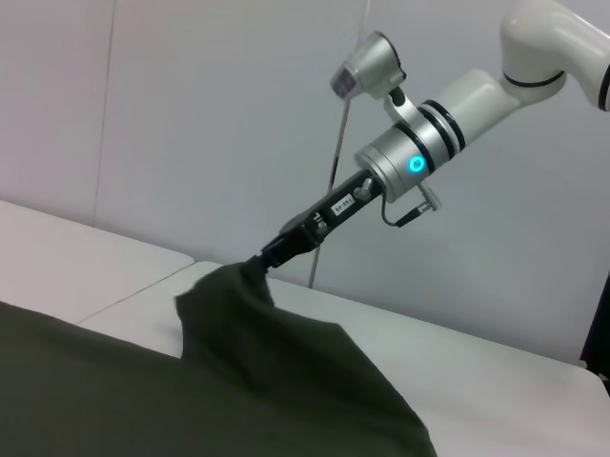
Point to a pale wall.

x=190, y=113

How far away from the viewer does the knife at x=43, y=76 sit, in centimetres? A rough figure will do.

The camera can't see the knife from here.

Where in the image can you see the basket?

I can't spot any basket.

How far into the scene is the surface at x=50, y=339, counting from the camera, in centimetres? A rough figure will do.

59 centimetres

